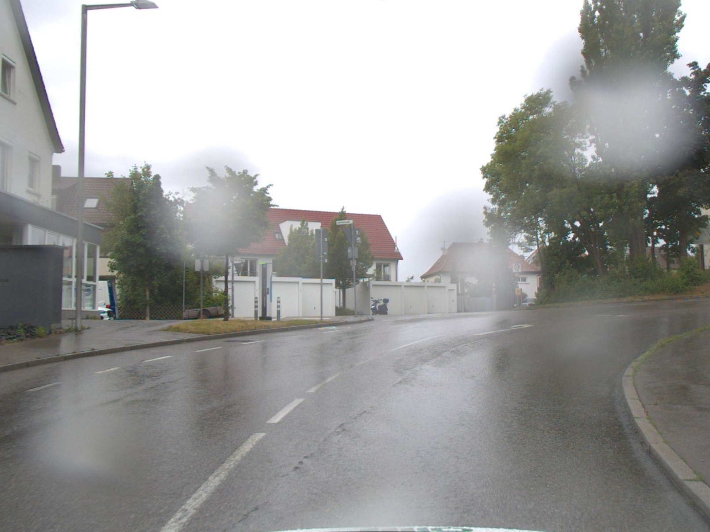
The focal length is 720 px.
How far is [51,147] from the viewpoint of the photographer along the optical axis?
27.4m

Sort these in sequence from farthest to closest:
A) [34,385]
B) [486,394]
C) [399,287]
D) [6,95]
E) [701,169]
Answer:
[399,287] > [701,169] > [6,95] > [34,385] > [486,394]

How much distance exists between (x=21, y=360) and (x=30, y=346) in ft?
6.55

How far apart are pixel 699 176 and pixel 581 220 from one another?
7.92 meters

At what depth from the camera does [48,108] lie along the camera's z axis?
26459 mm

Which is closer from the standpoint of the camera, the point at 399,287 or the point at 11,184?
the point at 11,184

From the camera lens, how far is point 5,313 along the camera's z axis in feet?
58.9

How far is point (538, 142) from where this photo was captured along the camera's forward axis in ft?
135

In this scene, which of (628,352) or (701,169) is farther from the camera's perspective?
(701,169)

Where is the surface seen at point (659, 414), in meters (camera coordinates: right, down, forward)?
(3.06, 1.42, 7.12)

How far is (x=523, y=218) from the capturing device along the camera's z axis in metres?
48.8

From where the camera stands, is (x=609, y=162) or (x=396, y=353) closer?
(x=396, y=353)

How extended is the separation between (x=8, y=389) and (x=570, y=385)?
7363 millimetres

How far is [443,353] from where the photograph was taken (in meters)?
13.6

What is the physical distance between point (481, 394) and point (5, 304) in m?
13.8

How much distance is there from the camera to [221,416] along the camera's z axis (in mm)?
7527

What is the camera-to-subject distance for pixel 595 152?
1617 inches

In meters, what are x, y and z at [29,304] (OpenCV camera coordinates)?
(-8.05, 0.91, 18.01)

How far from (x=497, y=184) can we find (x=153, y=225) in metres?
22.1

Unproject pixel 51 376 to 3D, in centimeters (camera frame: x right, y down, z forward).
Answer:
(-443, 154, 1062)

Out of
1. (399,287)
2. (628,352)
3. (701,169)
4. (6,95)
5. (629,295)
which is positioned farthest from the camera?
(399,287)

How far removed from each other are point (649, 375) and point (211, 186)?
15365 mm

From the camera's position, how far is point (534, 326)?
1991 cm
